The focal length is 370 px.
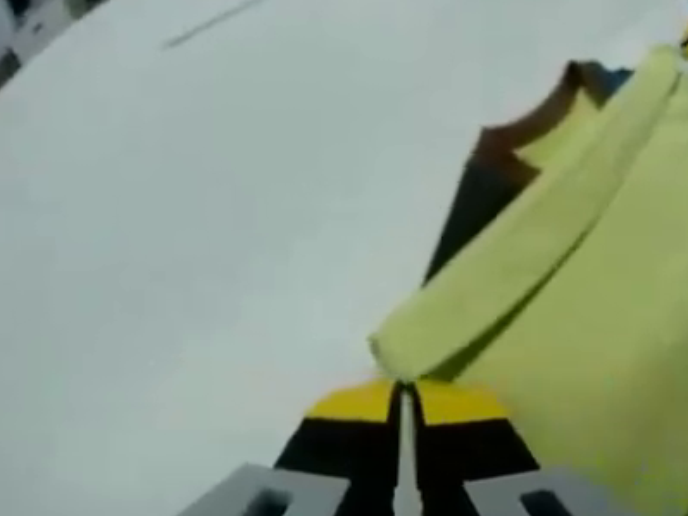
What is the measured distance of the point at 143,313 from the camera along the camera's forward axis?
7.27 inches

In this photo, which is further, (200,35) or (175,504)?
(200,35)

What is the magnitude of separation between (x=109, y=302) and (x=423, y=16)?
33.9 centimetres

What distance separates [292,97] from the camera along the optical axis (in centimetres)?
24.4

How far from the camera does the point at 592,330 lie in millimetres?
132

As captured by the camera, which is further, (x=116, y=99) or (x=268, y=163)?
(x=116, y=99)

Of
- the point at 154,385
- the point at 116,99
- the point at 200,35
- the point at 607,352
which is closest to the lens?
the point at 607,352

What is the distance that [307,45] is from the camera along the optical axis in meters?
0.277

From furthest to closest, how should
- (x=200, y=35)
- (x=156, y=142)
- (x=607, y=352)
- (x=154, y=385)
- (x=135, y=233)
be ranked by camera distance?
(x=200, y=35), (x=156, y=142), (x=135, y=233), (x=154, y=385), (x=607, y=352)

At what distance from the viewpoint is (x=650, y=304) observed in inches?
5.06

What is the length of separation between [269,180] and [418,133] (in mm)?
93

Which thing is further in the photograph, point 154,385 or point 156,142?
point 156,142

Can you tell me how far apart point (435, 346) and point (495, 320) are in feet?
0.098

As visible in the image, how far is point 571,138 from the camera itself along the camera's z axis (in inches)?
7.18

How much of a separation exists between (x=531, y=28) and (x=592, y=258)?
0.783 feet

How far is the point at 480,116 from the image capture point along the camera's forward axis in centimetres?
20.8

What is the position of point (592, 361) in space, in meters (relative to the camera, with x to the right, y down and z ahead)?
(0.103, 0.047, 0.126)

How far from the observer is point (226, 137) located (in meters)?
0.236

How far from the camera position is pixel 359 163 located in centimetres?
20.5

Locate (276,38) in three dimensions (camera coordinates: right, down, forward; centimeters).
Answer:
(-7.0, -19.9, 29.3)

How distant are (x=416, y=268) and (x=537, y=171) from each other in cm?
8.7

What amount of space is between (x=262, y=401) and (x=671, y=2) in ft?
2.301

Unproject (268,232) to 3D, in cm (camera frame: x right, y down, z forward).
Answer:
(-4.1, -1.3, 19.4)
